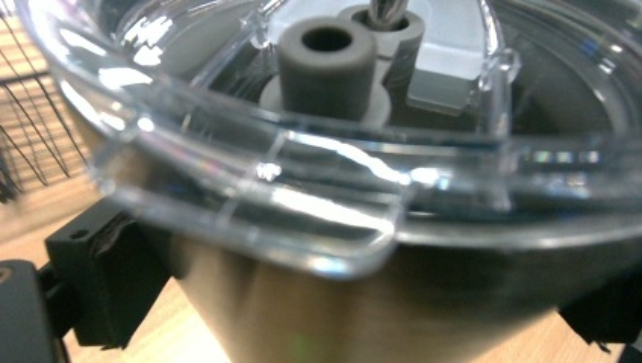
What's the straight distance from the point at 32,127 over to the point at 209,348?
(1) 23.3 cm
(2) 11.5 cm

(1)

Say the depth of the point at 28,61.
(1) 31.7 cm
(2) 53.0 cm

(1)

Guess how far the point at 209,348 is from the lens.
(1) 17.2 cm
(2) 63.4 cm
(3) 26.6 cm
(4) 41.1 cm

(1)

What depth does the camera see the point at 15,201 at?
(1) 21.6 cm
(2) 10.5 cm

(1)

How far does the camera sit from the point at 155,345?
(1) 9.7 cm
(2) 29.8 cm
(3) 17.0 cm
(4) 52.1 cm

(3)

